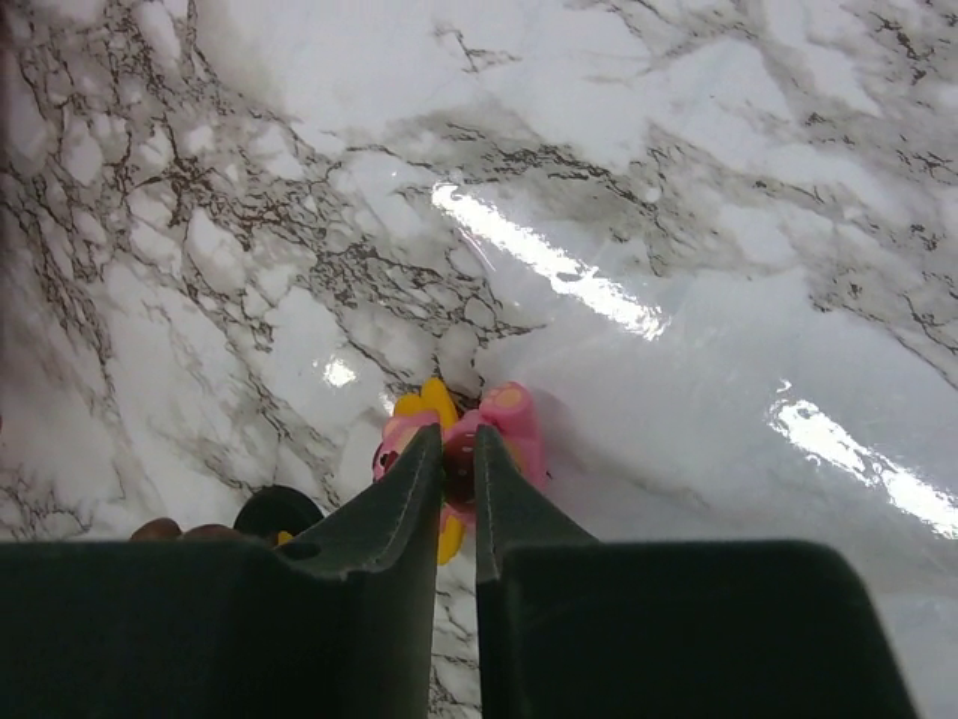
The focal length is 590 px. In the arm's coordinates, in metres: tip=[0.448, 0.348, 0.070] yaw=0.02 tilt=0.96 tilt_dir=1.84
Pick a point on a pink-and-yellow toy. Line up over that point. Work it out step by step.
Pink-and-yellow toy: pixel (506, 408)
Going straight down, the gripper lands at: (517, 427)
Gap right in the picture ≈ 0.006 m
Gap up in the picture ≈ 0.008 m
Picture right, in the arm's axes = (cos(yaw), sin(yaw)) = (cos(0.02), sin(0.02)) = (1.000, 0.020)
Picture up, in the arm's axes = (-sin(yaw), cos(yaw)) = (-0.020, 1.000)
Move = gap right * picture right + gap up * picture up = 0.006 * (1.000, 0.020) + 0.008 * (-0.020, 1.000) = (0.006, 0.008) m
Target = tip + move = (0.448, 0.348) + (0.006, 0.008) = (0.454, 0.356) m
Distance to move = sqrt(0.006^2 + 0.008^2) = 0.010 m
Lined up already (within 0.02 m)? 0.010 < 0.02, so yes
